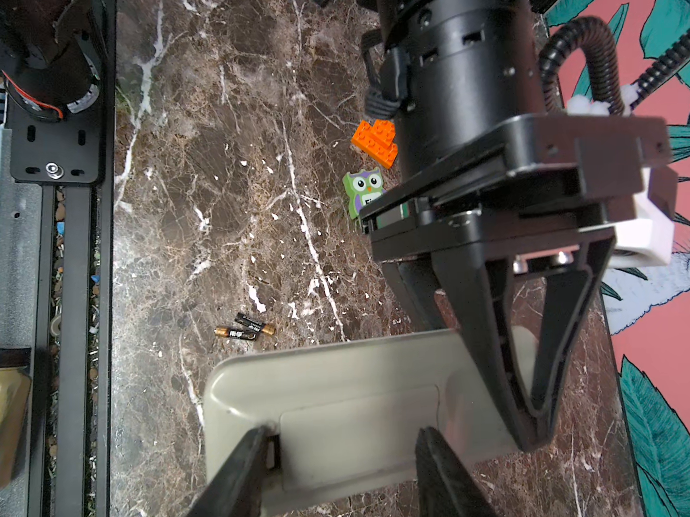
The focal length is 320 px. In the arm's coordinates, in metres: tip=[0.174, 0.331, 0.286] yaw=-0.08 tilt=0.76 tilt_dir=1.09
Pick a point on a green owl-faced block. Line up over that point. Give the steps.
Green owl-faced block: at (364, 189)
Spot straight below the gripper: (330, 441)
Offset right in the picture ≈ 0.127 m
Offset up in the picture ≈ 0.202 m
Picture right, in the arm's axes = (cos(yaw), sin(yaw)) = (cos(-0.08), sin(-0.08)) = (0.997, -0.080)
Picture up, in the arm's axes = (-sin(yaw), cos(yaw)) = (0.080, 0.997)
Move = offset right × picture right + offset up × picture up = 0.127 × (0.997, -0.080) + 0.202 × (0.080, 0.997) = (0.143, 0.191) m
New position = tip + move = (0.174, 0.331) + (0.143, 0.191) = (0.317, 0.522) m
Distance to move = √(0.143² + 0.191²) = 0.239 m
Lined up to begin with (within 0.02 m)? 0.239 ≥ 0.02, so no
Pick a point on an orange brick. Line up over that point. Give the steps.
Orange brick: at (374, 138)
Spot straight below the gripper: (330, 441)
Offset right in the picture ≈ 0.144 m
Offset up in the picture ≈ 0.275 m
Picture right, in the arm's axes = (cos(yaw), sin(yaw)) = (cos(-0.08), sin(-0.08)) = (0.997, -0.080)
Picture up, in the arm's axes = (-sin(yaw), cos(yaw)) = (0.080, 0.997)
Move = offset right × picture right + offset up × picture up = 0.144 × (0.997, -0.080) + 0.275 × (0.080, 0.997) = (0.166, 0.263) m
New position = tip + move = (0.174, 0.331) + (0.166, 0.263) = (0.340, 0.594) m
Distance to move = √(0.166² + 0.263²) = 0.311 m
Lined up to begin with (within 0.02 m)? 0.311 ≥ 0.02, so no
